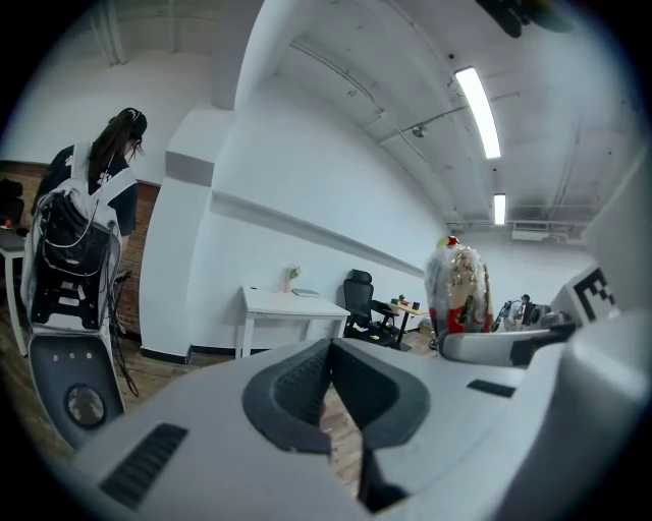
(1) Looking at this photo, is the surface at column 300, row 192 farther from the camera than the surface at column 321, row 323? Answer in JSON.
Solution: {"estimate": false}
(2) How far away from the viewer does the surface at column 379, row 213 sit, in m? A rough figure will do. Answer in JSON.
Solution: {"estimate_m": 2.1}
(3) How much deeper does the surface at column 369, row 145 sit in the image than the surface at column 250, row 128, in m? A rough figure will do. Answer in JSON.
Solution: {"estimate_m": 0.9}
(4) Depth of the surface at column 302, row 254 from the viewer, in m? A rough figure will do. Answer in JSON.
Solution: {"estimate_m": 1.7}
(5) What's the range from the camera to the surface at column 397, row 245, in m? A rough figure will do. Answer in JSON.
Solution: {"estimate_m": 2.4}
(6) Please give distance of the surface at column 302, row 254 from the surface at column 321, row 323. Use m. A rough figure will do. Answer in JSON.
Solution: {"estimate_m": 0.9}
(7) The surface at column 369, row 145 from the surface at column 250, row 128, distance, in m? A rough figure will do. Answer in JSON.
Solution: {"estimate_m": 1.7}
